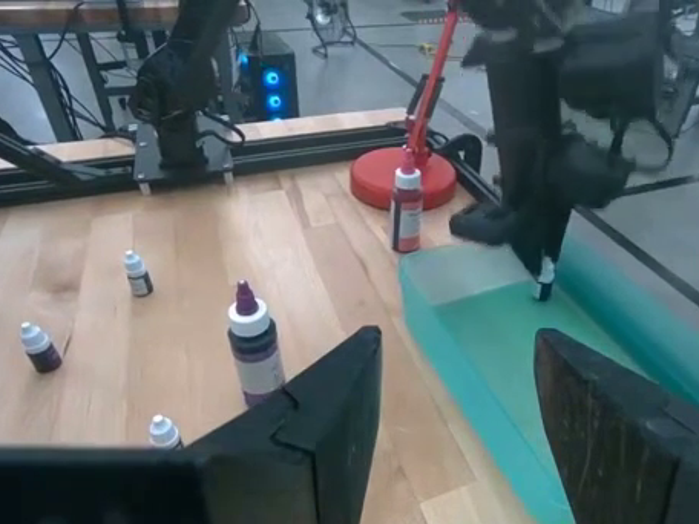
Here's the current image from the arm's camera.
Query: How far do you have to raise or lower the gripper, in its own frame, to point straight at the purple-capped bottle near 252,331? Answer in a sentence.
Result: Move the gripper 10.5 cm down.
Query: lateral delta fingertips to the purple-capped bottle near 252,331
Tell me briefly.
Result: From here, 12.3 cm left.
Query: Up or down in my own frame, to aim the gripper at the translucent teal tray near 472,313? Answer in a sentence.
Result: You'd move down.
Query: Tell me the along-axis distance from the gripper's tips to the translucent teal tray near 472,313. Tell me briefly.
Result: 36.2 cm along the approach axis.
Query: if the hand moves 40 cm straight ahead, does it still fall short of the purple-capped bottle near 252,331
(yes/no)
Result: No.
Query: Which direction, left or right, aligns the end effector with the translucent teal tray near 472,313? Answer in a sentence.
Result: For the translucent teal tray near 472,313, it's right.
